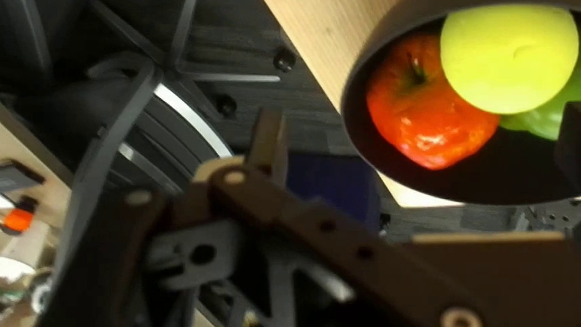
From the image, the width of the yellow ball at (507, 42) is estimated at 2.3 in.
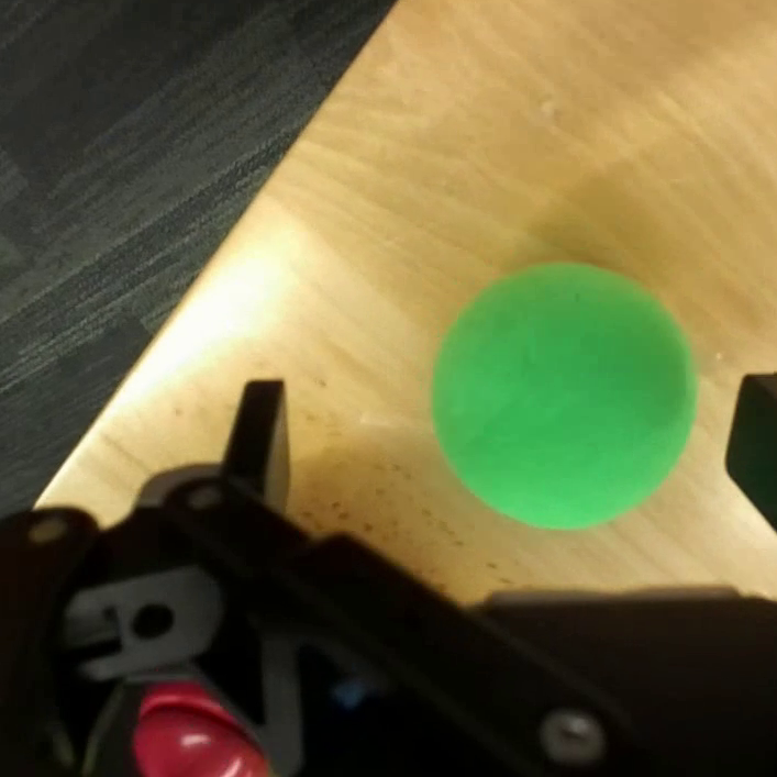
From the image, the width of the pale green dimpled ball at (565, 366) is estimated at 2.1 in.
